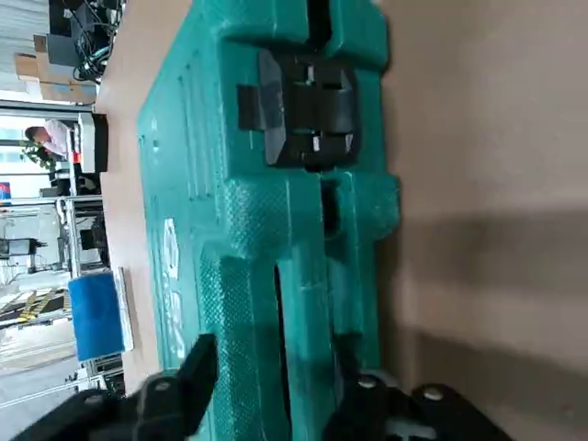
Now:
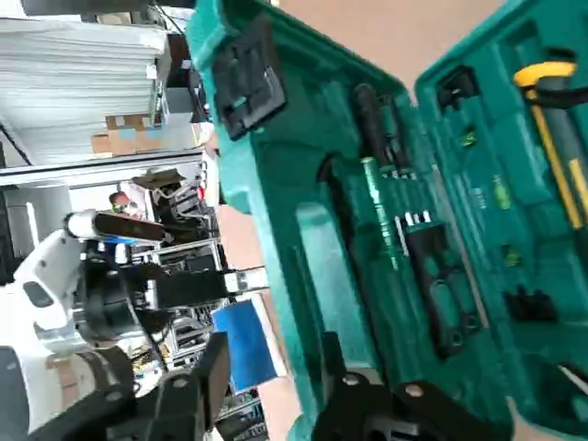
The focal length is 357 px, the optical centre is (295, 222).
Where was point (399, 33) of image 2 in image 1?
hidden
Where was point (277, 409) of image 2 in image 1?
[131, 381]
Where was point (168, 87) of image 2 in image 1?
[52, 33]
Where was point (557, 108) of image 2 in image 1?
hidden
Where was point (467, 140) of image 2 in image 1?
hidden
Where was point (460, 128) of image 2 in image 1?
hidden
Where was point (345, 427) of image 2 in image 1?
on the gripper
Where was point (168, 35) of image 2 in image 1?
out of view
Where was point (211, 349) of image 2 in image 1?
on the gripper
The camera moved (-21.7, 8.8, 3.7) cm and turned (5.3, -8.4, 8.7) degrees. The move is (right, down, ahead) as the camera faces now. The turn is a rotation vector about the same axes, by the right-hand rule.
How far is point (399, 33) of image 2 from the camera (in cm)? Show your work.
Match in image 1: hidden, so can't triangulate
Depth by eye ≈ 42.2 cm
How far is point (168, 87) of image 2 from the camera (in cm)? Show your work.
Match in image 1: (52, 33)
Lens distortion: small
Without the rotation = (52, 33) rotated by (-5.3, 8.4, -8.7) degrees = (109, 117)
Disparity in x = 109 − 168 = -59 px
Pixels from centre = 109 − 295 = -186 px
Depth = (focal length × move right − pixels from centre × move ahead) / disparity = (357 × (-21.7) − (-186) × 3.7) / (-59) = (-7746.9 − (-688.2)) / (-59) = -7058.7 / (-59) = 119.6 cm
